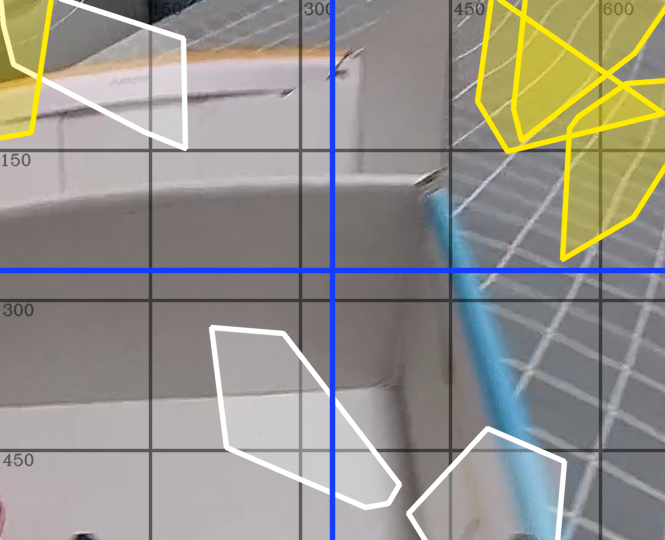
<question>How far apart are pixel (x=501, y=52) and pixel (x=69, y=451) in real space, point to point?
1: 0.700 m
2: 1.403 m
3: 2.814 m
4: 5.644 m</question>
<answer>1</answer>
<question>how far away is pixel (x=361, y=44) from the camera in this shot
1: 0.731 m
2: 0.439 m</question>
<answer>1</answer>
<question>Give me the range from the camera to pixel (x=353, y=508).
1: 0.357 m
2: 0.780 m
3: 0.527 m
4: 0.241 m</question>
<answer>4</answer>
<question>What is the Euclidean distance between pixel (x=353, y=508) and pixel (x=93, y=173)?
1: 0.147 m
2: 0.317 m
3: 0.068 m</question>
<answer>2</answer>
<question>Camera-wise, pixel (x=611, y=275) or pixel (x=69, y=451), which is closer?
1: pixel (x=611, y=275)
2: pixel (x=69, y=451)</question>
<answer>2</answer>
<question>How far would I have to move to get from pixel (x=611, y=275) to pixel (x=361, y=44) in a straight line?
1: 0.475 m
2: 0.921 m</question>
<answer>1</answer>
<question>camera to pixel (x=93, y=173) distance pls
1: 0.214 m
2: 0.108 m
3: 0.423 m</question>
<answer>3</answer>
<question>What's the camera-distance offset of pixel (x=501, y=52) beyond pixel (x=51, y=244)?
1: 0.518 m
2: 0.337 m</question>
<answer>1</answer>
